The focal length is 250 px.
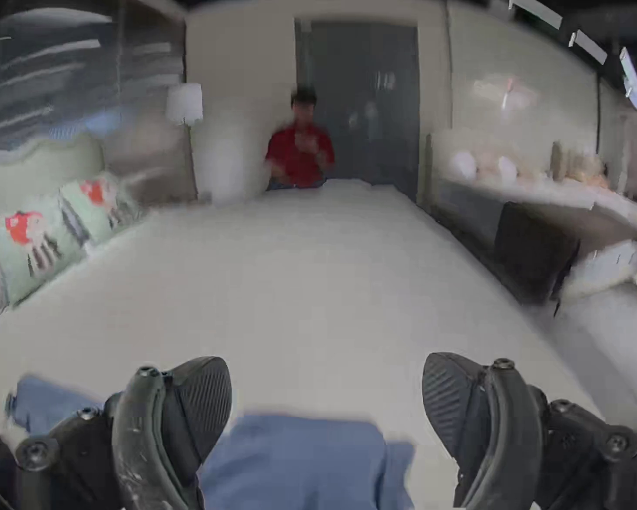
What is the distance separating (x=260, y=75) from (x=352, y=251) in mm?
2704

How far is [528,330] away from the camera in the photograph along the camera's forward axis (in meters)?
0.362

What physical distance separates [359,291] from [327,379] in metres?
0.231

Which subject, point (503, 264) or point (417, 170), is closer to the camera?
point (503, 264)

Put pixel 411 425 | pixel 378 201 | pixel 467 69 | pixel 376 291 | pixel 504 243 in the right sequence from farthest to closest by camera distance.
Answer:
pixel 467 69 → pixel 504 243 → pixel 378 201 → pixel 376 291 → pixel 411 425

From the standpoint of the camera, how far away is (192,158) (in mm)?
2650

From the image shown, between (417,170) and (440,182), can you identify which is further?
(417,170)

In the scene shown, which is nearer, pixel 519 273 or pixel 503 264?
pixel 519 273

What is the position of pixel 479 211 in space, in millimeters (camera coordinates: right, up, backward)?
(1312, 356, -1725)

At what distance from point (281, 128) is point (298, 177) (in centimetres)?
49.4

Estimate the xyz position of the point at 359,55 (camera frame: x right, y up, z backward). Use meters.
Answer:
(0.446, 2.281, -2.199)

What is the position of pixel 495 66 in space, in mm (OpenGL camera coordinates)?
(2307, 2471, -2023)

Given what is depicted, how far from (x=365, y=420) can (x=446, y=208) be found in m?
2.531

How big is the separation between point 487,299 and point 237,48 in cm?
330.5

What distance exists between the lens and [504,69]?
2.018 meters

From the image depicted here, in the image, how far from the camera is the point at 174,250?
766 millimetres

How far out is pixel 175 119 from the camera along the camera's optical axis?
1.867m

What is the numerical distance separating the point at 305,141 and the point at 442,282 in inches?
57.28

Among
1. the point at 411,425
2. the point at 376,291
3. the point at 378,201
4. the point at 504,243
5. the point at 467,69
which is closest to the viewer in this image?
the point at 411,425

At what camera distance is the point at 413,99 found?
2408mm

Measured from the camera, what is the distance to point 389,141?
266.3cm

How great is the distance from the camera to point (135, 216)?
110.7cm

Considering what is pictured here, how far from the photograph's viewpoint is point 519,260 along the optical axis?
123.7 centimetres
